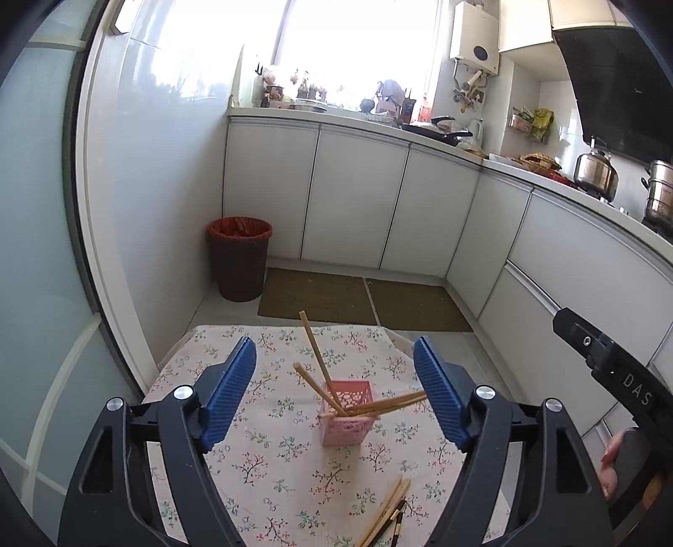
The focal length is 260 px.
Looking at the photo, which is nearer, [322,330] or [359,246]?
[322,330]

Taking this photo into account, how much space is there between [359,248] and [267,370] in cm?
89.1

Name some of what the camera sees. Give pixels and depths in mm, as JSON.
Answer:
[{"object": "pink perforated holder", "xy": [343, 431], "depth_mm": 336}, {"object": "dark bin", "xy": [240, 259], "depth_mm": 932}, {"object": "white cabinets", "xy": [358, 202], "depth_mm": 1141}, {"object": "flowered tablecloth", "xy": [269, 463], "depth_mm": 312}]

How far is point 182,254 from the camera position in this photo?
2.478 feet

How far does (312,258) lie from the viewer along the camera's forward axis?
1.281 m

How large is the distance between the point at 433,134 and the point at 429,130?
28 millimetres

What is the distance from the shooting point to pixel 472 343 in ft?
3.455

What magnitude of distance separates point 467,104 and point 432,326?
1493 millimetres

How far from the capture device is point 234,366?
0.305 feet

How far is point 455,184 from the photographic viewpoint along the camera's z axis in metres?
1.115

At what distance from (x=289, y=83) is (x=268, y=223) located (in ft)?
3.323

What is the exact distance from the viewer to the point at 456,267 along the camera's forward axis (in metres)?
1.291

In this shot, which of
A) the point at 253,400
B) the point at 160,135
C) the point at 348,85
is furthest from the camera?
the point at 348,85

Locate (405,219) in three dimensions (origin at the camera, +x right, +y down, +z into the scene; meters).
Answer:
(0.329, -0.270, 1.199)

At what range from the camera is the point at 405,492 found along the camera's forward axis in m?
0.290

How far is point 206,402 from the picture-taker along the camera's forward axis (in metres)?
0.071

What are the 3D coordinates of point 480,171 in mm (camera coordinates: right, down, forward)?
(720, -520, 1076)

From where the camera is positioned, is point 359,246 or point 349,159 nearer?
point 349,159
